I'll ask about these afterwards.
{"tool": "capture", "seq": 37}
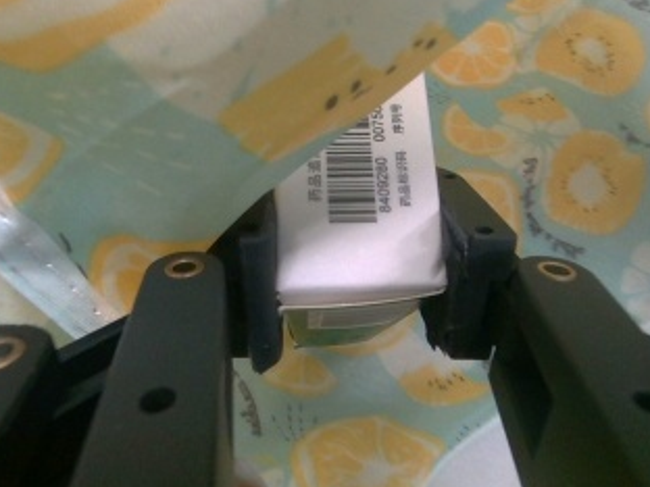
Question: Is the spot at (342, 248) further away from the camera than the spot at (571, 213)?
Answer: No.

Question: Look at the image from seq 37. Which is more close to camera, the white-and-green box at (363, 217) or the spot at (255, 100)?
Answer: The spot at (255, 100).

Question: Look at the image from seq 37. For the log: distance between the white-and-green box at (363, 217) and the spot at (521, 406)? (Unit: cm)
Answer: 4.4 cm.

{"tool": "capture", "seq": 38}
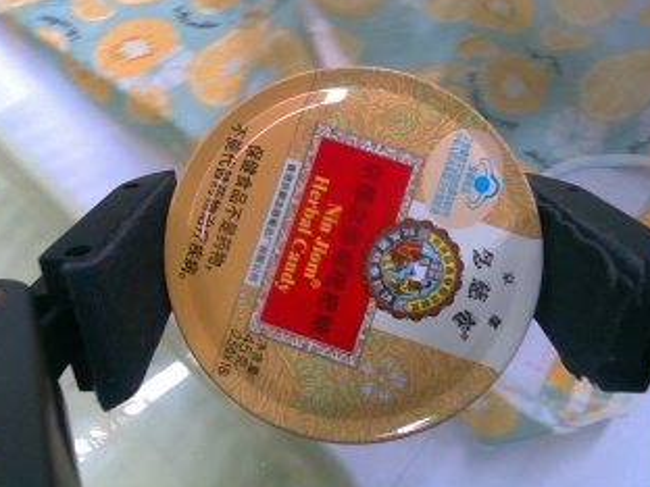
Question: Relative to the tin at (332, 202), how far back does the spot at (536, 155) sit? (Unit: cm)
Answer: 21.2 cm.

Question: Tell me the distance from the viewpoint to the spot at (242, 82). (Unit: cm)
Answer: 20.7 cm.

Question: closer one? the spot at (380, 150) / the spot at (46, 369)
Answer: The spot at (46, 369).

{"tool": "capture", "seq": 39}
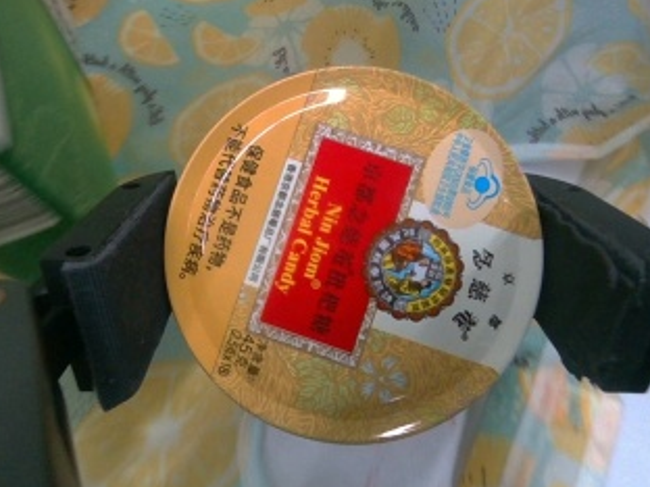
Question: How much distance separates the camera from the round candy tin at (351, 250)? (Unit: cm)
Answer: 7.6 cm.

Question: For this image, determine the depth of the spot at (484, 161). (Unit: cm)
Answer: 7.8 cm.

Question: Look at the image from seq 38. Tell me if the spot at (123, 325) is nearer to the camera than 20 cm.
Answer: Yes.

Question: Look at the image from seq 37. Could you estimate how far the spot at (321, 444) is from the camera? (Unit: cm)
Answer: 15.8 cm.

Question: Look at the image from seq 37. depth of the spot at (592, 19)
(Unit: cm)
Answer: 22.7 cm.

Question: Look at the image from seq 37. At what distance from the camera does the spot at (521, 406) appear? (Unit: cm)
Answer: 7.6 cm.

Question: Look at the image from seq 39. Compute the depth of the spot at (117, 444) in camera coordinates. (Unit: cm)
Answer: 14.0 cm.

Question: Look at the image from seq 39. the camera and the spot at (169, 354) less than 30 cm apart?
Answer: Yes.

